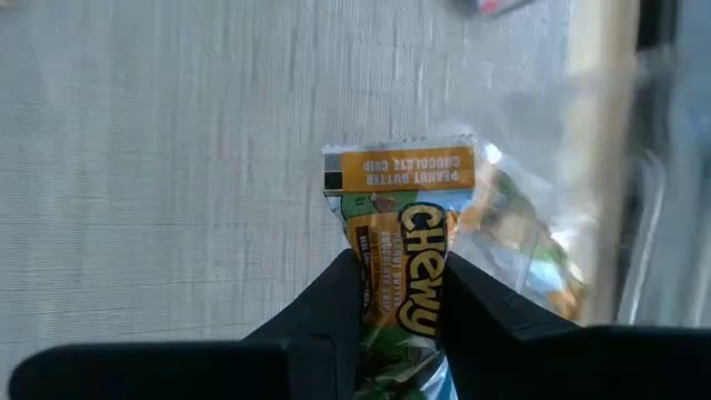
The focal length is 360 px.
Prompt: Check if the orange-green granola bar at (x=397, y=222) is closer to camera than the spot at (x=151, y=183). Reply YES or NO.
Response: YES

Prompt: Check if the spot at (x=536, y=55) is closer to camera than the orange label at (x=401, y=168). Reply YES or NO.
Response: NO

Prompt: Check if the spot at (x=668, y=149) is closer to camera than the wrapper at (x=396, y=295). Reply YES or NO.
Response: NO

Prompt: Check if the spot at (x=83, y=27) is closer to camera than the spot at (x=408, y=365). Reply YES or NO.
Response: NO

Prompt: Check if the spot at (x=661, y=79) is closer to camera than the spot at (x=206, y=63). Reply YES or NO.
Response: NO

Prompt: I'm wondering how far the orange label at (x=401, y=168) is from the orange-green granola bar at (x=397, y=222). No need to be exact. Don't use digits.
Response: Thirteen millimetres

